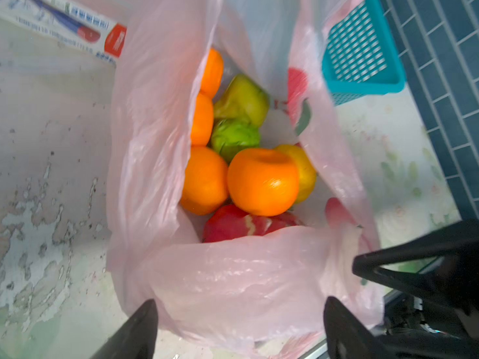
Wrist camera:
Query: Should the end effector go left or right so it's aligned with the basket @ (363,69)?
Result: right
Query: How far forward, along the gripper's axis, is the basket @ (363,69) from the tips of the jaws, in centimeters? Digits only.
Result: 37.7
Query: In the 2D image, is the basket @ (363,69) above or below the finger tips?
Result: above
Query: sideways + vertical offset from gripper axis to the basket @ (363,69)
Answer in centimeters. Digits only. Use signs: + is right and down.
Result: [23.2, -8.0]
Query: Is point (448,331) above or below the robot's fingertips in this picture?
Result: below
